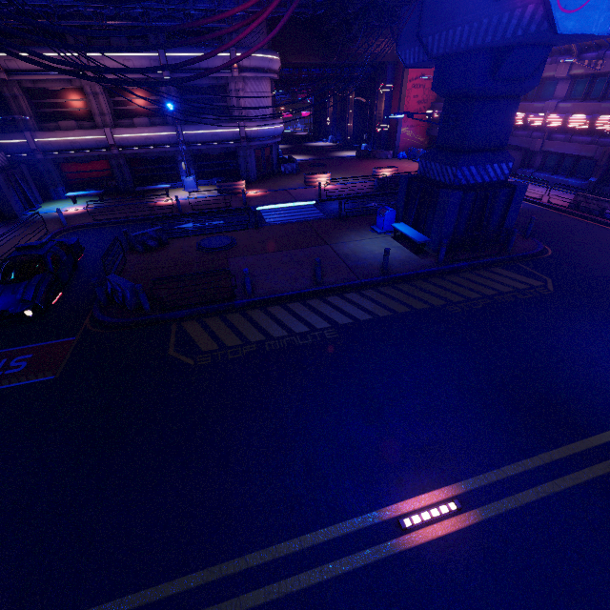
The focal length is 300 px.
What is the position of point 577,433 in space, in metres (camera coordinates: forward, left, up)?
(6.71, -5.99, -2.82)

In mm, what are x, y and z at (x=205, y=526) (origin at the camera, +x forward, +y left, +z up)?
(5422, 1771, -3939)

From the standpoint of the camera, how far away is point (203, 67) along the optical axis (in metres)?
22.1

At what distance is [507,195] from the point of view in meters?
13.7

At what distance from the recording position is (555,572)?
478cm

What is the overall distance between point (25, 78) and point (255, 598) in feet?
99.9

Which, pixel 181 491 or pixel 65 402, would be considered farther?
pixel 65 402

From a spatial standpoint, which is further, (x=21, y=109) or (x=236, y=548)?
(x=21, y=109)

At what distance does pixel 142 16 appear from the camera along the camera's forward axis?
18.1 m

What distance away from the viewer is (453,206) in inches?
513

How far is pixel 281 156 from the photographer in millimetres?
36875

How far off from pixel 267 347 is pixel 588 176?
2668 centimetres

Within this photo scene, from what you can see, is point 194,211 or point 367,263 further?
point 194,211

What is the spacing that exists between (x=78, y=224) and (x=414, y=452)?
876 inches

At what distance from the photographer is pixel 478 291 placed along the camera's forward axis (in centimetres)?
1166

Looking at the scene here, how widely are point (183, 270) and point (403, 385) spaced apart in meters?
10.3

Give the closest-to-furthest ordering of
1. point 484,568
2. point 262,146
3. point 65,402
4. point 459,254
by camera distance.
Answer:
point 484,568, point 65,402, point 459,254, point 262,146

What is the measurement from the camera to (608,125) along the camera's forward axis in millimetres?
19062

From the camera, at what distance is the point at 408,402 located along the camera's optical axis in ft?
24.6

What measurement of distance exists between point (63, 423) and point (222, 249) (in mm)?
9745

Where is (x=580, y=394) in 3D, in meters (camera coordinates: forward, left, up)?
(7.57, -6.85, -2.21)

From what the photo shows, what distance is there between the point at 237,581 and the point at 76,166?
29.8 metres

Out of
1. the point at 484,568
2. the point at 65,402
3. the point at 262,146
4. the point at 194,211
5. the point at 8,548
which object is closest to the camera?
the point at 484,568
